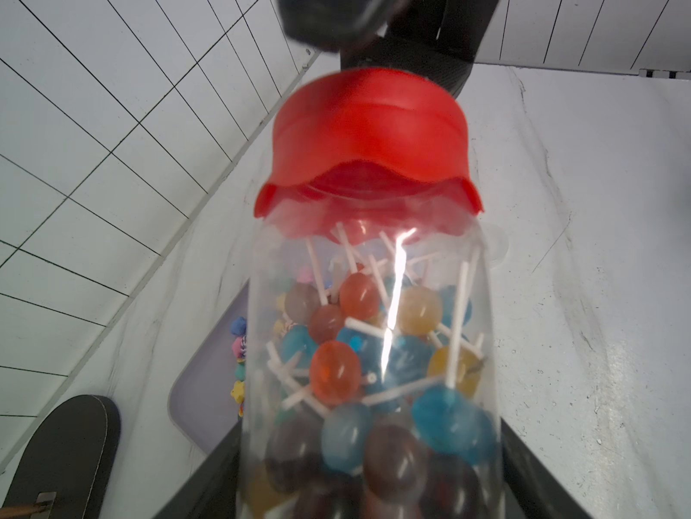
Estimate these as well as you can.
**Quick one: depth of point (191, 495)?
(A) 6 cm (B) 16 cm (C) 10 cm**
A

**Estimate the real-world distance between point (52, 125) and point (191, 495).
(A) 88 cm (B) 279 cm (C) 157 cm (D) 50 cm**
D

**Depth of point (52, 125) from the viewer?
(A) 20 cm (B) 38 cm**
B

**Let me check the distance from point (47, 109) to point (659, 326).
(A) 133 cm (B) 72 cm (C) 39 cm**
B

